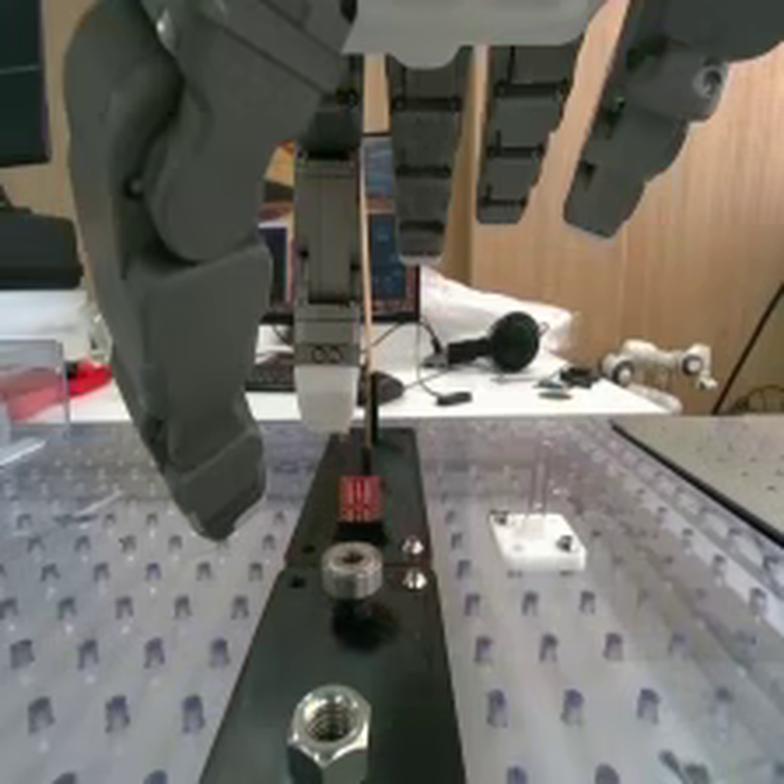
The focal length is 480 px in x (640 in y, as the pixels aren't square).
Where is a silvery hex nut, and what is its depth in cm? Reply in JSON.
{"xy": [330, 729], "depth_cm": 11.9}
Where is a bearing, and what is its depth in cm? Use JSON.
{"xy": [355, 572], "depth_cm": 17.6}
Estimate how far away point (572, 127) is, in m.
2.55
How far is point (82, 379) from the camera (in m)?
0.89
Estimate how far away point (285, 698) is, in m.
0.15
